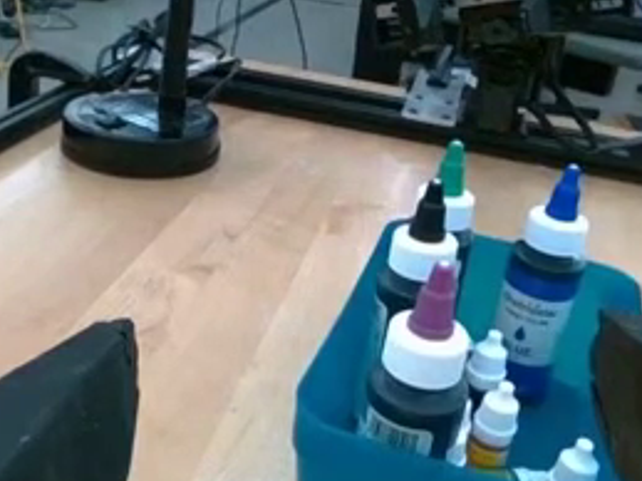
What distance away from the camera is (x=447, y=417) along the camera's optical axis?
29.5 cm

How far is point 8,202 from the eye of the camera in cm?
54.9

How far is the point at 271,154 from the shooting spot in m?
0.691

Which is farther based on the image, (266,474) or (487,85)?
(487,85)

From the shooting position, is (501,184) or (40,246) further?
(501,184)

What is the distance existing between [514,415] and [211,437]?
134 millimetres

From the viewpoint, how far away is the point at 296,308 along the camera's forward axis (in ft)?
1.554

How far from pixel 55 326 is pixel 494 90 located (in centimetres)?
47.1

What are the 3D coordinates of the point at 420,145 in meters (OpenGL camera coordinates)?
(0.093, 0.091, -0.760)

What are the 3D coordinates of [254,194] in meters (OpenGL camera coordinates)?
(-0.052, 0.036, -0.610)

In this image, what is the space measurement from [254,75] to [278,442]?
528mm

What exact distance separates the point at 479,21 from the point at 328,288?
8.76 inches

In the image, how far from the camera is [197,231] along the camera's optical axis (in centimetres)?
54.4

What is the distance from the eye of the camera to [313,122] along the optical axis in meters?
0.783

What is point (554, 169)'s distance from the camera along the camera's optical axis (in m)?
0.748

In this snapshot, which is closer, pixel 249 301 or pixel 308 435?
pixel 308 435

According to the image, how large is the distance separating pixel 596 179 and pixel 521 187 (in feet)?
0.283

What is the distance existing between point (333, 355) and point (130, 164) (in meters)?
0.340

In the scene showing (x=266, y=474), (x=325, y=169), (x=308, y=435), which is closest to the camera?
(x=308, y=435)

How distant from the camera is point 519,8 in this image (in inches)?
21.94

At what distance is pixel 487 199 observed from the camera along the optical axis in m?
0.662

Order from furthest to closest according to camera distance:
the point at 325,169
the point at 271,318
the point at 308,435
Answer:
the point at 325,169 → the point at 271,318 → the point at 308,435

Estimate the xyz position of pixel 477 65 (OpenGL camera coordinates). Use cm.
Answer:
(14.5, 16.3, -74.7)
